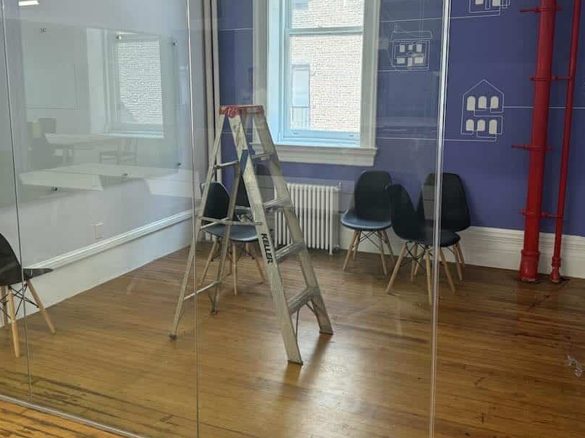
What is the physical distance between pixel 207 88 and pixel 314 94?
0.44 m

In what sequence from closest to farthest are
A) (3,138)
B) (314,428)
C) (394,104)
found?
(394,104) → (314,428) → (3,138)

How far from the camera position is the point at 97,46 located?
2.54 meters

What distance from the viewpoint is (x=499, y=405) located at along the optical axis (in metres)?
3.05

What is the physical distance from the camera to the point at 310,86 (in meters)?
2.18

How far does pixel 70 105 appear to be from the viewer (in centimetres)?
268

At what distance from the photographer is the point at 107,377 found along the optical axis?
113 inches

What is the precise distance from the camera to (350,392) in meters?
2.35

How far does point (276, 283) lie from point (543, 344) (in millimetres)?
2107

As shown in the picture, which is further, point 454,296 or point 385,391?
point 454,296

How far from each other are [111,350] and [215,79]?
1.35 metres

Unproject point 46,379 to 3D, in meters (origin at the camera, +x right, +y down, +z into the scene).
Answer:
(-1.20, 0.78, 3.02)

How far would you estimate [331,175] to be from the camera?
2.20m

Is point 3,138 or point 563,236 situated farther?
point 563,236

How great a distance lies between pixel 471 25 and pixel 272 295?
3.37m

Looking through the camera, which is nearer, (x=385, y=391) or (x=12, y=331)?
(x=385, y=391)

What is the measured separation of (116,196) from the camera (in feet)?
8.75

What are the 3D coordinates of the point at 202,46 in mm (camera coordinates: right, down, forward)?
(-347, -662, 2314)

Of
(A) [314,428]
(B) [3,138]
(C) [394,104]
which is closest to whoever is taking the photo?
(C) [394,104]

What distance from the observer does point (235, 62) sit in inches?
89.4

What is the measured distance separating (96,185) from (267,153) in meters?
0.88

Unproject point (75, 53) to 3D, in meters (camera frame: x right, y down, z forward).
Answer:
(-0.94, -0.72, 2.61)

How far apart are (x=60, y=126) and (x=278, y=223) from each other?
117cm
